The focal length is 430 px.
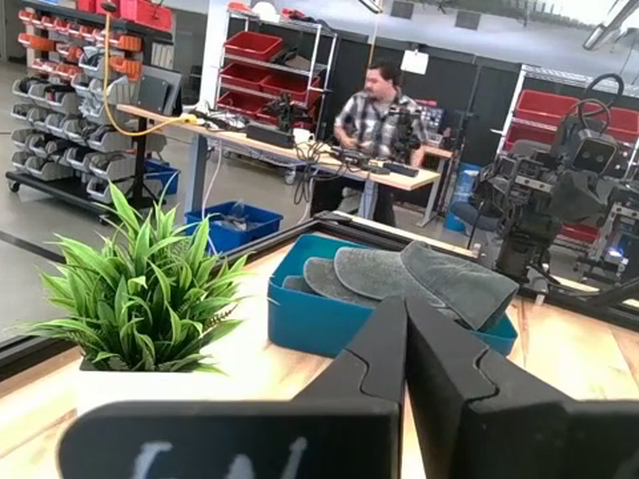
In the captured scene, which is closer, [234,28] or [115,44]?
[115,44]

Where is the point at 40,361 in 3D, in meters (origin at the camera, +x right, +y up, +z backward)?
(-0.230, -0.102, -0.382)

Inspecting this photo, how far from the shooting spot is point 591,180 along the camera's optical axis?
20.54 inches

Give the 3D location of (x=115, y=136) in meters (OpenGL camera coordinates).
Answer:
(-1.277, 0.651, -2.865)

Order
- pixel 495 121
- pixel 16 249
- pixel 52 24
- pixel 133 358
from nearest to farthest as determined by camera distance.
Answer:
pixel 133 358
pixel 16 249
pixel 52 24
pixel 495 121

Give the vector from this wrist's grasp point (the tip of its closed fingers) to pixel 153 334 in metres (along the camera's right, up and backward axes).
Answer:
(-0.122, -0.038, -0.165)

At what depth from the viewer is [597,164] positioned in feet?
1.722

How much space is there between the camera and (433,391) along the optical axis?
0.240ft

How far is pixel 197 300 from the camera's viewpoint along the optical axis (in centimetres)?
27.9

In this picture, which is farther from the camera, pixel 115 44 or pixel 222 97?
pixel 222 97

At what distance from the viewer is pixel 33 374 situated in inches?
14.52

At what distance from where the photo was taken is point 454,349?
0.072 m

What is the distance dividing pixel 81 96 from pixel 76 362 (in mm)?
3036

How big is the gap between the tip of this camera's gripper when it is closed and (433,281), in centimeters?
35.5

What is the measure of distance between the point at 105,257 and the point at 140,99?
2.860 metres

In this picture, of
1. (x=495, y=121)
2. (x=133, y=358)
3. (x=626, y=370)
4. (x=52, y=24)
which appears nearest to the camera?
(x=133, y=358)

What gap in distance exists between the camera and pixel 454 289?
0.433 m

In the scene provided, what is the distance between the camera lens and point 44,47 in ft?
9.803

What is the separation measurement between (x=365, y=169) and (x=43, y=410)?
6.707ft

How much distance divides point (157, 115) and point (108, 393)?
8.472 feet

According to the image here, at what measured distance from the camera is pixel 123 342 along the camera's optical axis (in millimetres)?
267

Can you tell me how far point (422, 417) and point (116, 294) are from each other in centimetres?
22.7

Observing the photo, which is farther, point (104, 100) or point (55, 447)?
point (104, 100)

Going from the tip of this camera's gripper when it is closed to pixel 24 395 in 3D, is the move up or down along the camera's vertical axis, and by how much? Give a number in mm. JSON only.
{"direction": "down", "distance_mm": 98}

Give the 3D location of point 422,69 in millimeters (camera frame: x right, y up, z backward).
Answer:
(920, 1504, -3748)

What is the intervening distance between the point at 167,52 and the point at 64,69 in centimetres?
63.5

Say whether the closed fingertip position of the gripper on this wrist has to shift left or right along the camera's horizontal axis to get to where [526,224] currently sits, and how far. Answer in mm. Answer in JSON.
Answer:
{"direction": "right", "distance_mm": 312}
